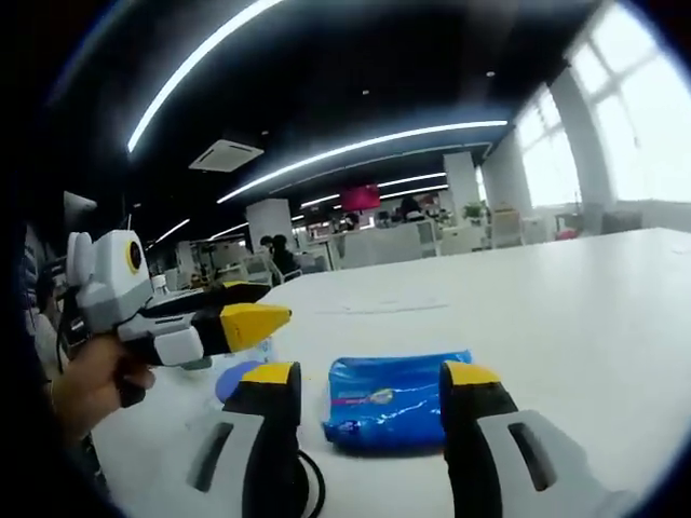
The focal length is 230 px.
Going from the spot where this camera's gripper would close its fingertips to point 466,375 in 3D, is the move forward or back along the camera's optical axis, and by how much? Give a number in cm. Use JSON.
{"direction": "back", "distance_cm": 3.8}

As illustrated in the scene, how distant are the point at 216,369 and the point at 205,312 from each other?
0.739ft

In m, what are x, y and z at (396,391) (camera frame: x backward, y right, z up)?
(-0.173, 0.025, -0.108)

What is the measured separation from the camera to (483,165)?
5253mm

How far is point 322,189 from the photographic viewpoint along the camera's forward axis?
4.995m

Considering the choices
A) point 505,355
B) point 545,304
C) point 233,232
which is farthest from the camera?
point 233,232

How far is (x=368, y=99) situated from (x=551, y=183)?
2.927 meters

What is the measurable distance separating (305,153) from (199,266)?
3521 mm

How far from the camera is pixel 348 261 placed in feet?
4.625

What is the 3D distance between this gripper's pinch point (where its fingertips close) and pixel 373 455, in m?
0.105

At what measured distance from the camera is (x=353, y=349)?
0.342 meters

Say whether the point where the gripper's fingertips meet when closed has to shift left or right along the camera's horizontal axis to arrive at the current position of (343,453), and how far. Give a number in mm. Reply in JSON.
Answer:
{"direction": "left", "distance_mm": 32}

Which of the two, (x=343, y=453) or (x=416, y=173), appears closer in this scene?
(x=343, y=453)

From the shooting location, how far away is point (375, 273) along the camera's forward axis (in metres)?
0.909

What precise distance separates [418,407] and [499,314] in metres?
0.268

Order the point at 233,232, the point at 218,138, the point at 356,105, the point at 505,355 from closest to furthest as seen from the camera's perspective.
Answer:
the point at 505,355 < the point at 218,138 < the point at 356,105 < the point at 233,232

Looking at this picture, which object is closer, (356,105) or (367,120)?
(356,105)

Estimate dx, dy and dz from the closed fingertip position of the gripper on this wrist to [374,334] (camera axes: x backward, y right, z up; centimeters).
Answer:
(-25.8, 0.0, -6.6)

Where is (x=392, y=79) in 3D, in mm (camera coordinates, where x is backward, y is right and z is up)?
(-2157, 305, 2299)

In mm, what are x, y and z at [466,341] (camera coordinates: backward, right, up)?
(-293, 141, -110)

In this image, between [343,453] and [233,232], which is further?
[233,232]

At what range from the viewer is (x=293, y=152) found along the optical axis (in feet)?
11.897

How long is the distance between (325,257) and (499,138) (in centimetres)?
459.5

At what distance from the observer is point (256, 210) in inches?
185.05

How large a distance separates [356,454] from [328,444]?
30 millimetres

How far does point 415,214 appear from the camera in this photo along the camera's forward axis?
8.613 ft

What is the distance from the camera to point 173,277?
6.609 ft
